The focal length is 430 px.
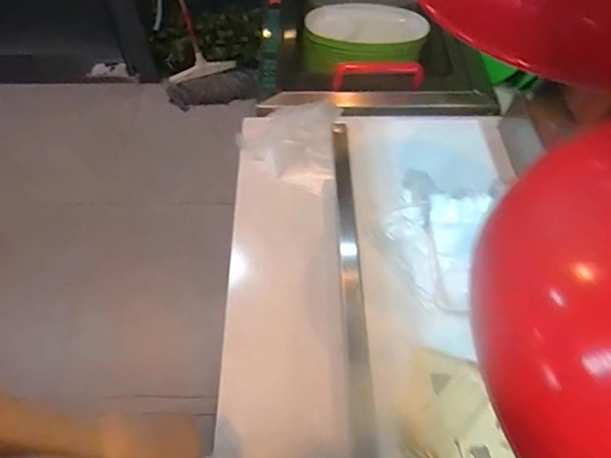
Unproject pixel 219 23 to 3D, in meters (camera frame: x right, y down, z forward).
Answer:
(-0.400, -0.953, 2.009)

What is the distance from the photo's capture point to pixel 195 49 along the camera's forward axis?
6.734 ft

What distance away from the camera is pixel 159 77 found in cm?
210.7

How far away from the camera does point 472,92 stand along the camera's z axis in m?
1.084

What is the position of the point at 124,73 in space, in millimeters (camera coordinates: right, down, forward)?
(-923, -792, 2205)

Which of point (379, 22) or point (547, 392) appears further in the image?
point (379, 22)

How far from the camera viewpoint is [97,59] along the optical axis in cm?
214.3

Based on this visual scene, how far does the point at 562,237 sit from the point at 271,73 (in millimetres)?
985

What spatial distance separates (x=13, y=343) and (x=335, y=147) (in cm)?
179.7

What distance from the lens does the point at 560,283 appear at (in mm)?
232

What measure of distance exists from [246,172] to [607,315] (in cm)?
76.1

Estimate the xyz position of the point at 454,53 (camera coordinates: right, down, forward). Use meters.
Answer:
(0.397, -0.467, 1.155)

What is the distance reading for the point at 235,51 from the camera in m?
2.080

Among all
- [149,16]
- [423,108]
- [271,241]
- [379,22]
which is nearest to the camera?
[271,241]

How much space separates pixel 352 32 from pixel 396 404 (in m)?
1.055

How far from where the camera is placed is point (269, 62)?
1.099m

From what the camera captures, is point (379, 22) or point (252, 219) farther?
point (379, 22)

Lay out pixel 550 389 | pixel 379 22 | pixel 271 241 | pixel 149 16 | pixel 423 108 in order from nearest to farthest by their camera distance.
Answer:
pixel 550 389, pixel 271 241, pixel 423 108, pixel 379 22, pixel 149 16

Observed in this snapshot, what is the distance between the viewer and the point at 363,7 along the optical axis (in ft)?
4.179

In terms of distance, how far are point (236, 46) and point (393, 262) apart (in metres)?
1.738

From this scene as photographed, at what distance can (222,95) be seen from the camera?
6.983 feet

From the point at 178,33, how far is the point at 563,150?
2060 millimetres

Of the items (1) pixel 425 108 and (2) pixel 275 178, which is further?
(1) pixel 425 108
